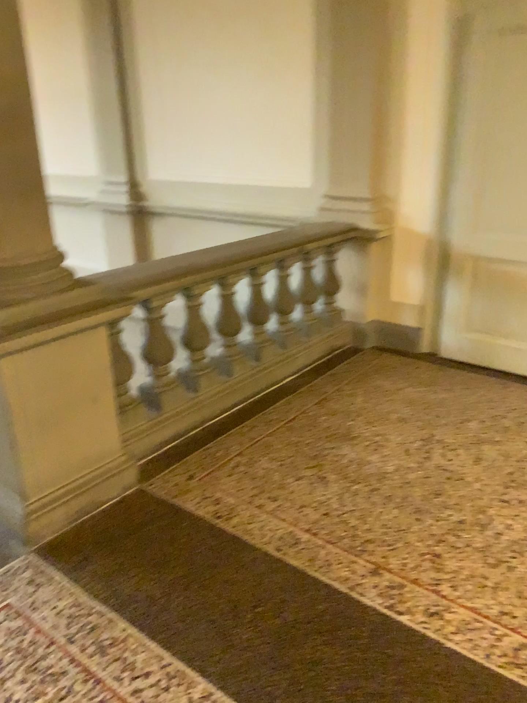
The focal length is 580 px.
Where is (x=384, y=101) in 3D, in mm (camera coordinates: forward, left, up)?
(3891, -816, 1620)

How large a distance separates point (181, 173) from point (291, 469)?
10.1 feet

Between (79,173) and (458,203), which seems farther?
(458,203)

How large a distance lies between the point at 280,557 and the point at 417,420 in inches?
52.8

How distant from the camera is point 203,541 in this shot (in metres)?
2.33

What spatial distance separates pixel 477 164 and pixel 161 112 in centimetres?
263

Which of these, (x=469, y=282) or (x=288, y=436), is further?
(x=469, y=282)

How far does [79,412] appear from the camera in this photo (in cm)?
245

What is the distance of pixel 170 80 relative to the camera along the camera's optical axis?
187 inches

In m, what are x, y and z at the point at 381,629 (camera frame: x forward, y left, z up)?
(1.89, -0.39, -0.93)

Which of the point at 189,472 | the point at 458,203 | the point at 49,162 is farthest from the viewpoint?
the point at 458,203

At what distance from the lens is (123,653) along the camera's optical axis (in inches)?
72.4

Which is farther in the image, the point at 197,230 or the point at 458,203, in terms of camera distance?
the point at 197,230

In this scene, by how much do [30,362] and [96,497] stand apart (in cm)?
70

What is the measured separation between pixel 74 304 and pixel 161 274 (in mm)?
588

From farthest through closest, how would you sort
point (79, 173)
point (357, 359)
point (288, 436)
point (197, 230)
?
point (197, 230), point (357, 359), point (288, 436), point (79, 173)

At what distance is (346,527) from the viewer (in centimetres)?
239

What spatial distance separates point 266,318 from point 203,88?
2.18 m

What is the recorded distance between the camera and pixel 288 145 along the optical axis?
4477 millimetres

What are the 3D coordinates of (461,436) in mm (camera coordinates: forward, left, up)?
(3049, -1043, -487)

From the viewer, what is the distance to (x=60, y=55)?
2059 millimetres

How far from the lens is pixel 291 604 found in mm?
2014

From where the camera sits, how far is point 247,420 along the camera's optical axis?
3305 millimetres
